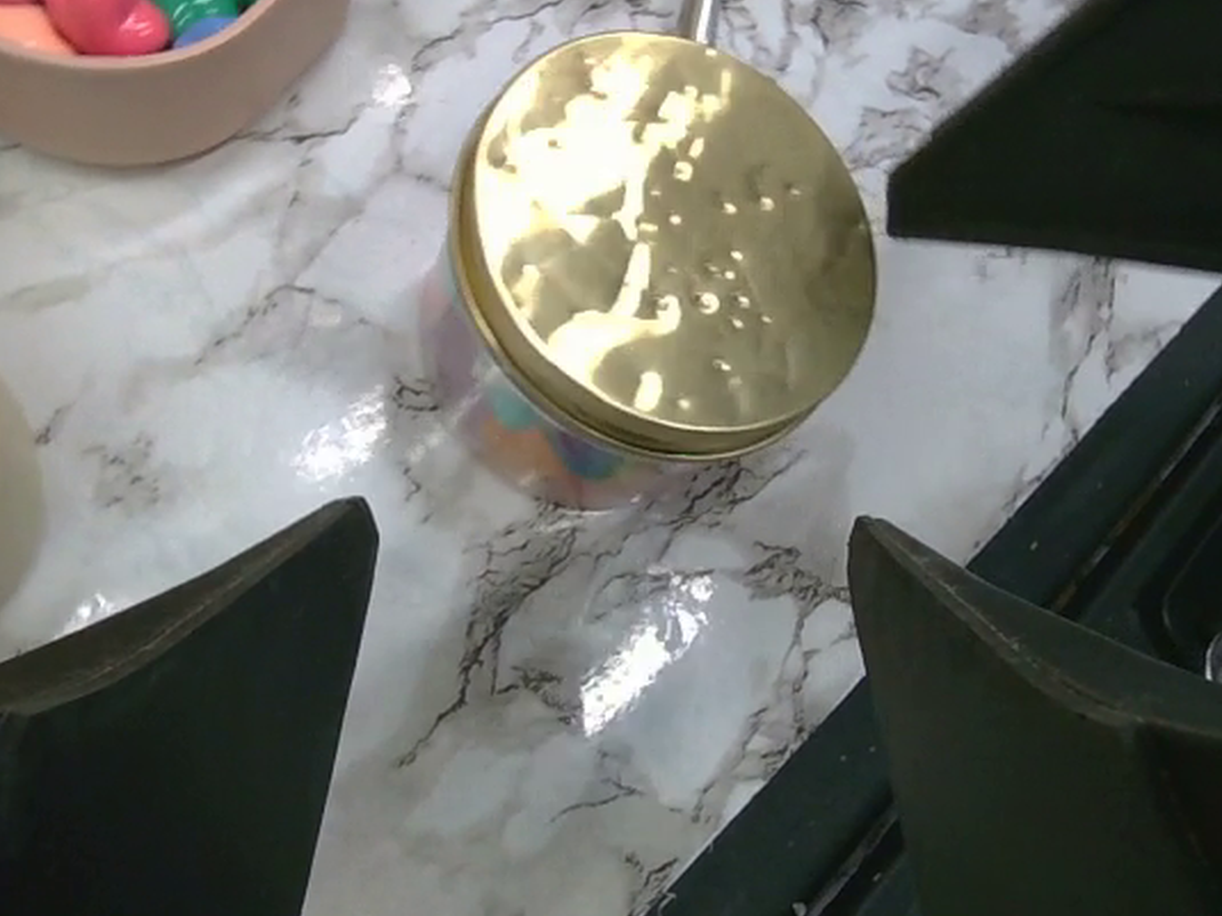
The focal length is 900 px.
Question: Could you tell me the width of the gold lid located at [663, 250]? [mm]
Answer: I'd put it at 79 mm.

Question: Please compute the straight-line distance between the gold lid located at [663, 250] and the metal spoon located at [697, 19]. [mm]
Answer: Roughly 112 mm.

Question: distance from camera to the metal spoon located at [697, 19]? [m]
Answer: It's 0.241 m away.

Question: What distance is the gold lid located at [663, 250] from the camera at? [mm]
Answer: That's 163 mm.

